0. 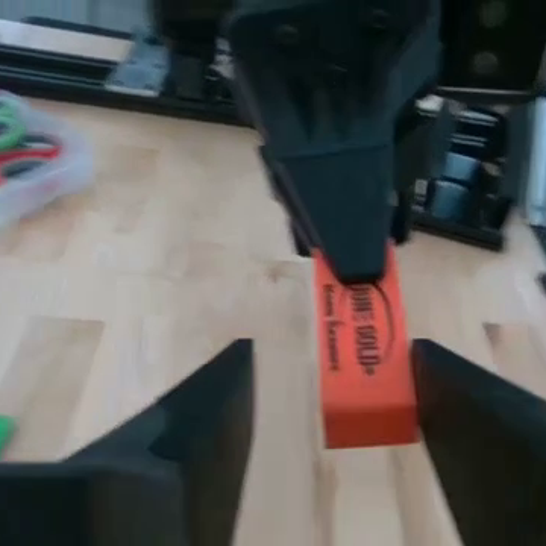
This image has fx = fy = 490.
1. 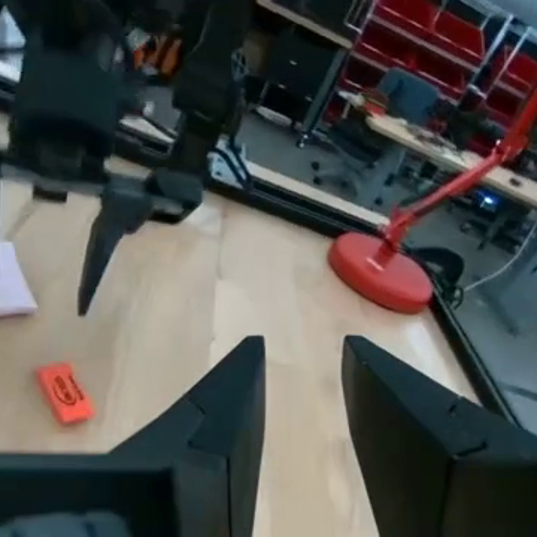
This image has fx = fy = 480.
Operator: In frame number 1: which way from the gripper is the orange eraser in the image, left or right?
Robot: Left.
